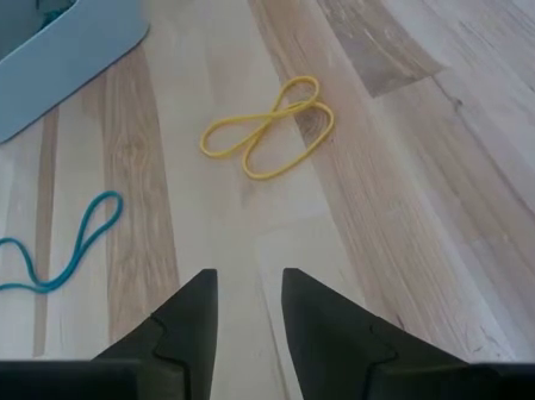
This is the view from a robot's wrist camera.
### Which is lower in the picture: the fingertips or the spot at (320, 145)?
The fingertips.

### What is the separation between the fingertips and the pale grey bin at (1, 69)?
About 27.6 centimetres.

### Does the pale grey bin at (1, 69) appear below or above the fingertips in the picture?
Above.

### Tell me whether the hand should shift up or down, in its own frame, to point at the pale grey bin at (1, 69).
Up.

